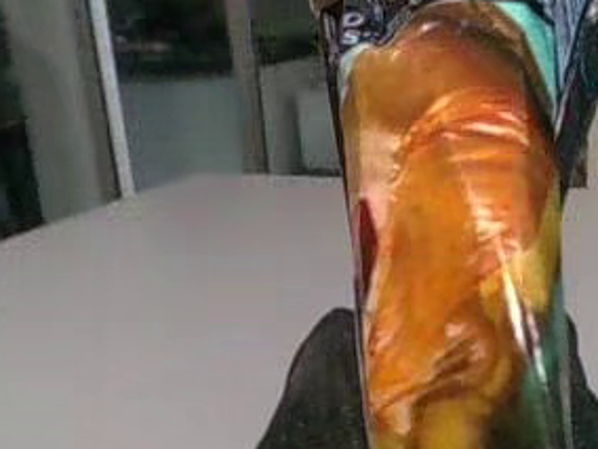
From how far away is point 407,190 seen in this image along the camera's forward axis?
0.064 m

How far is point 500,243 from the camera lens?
0.059m

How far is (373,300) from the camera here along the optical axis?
63 millimetres

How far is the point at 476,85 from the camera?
6.6 centimetres

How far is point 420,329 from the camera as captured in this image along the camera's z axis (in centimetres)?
6.0

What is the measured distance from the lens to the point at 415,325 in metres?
0.060
